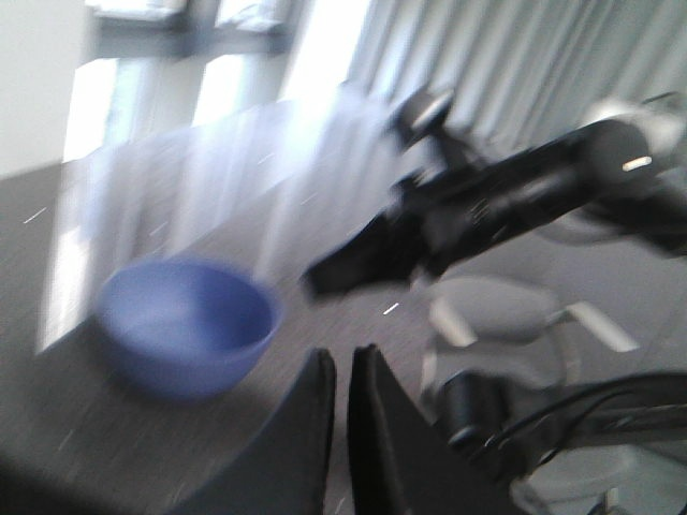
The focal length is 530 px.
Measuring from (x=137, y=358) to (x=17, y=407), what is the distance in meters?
0.09

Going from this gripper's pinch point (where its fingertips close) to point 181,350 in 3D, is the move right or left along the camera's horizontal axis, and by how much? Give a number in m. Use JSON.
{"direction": "left", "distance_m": 0.147}

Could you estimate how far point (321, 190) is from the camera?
3.431 ft

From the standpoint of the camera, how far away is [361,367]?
10.1 cm

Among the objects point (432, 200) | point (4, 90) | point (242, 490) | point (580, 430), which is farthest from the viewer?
point (4, 90)

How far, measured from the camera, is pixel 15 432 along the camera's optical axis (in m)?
0.37

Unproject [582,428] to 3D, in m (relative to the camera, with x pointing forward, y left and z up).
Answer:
(0.468, -0.209, -0.169)

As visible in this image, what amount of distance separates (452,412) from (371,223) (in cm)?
23.1

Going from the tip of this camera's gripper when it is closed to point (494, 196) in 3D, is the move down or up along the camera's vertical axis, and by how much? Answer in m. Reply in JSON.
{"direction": "up", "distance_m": 0.059}

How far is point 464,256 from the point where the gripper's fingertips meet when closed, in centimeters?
25.0

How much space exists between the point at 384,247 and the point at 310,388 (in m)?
0.29

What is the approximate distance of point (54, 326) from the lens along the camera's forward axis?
47.7 centimetres

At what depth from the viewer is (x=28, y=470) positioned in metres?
0.35

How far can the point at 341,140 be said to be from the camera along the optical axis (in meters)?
1.50

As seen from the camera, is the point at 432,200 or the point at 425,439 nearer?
the point at 425,439

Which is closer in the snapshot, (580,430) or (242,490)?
(242,490)

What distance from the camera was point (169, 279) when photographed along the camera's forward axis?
483mm

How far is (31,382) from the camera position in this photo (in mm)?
413

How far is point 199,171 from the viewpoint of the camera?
93.0 cm

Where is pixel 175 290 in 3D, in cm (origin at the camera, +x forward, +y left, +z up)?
(48.9, 15.5, -5.0)

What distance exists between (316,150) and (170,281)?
2.833ft

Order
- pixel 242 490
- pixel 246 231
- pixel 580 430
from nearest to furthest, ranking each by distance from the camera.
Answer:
pixel 242 490
pixel 580 430
pixel 246 231

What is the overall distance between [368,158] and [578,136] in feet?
3.46

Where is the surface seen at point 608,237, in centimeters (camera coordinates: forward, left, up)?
(40.0, -19.8, -0.1)

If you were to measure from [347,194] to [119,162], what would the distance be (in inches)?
16.94

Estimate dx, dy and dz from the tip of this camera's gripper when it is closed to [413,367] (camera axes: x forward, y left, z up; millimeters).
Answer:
(479, -78, -115)

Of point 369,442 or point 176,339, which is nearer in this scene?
point 369,442
